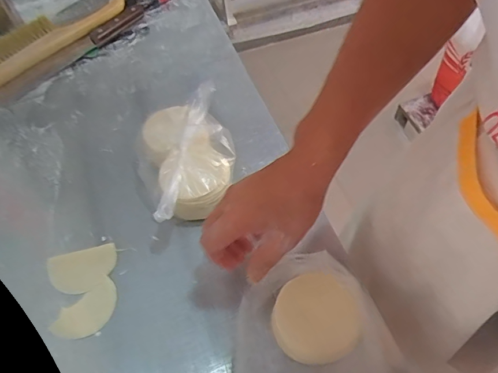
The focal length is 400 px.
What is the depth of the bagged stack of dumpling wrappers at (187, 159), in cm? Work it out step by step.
Edges: (200, 84), (200, 220)
Actual size ≈ 18.7 cm
Apparent size = 220 - 84 = 136 px
Distance = focal length * actual size / apparent size = 400 * 18.7 / 136 = 55.0 cm
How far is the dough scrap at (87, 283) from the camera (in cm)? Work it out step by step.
Edges: (82, 250), (82, 338)
Actual size ≈ 10.8 cm
Apparent size = 338 - 250 = 88 px
Distance = focal length * actual size / apparent size = 400 * 10.8 / 88 = 49.1 cm
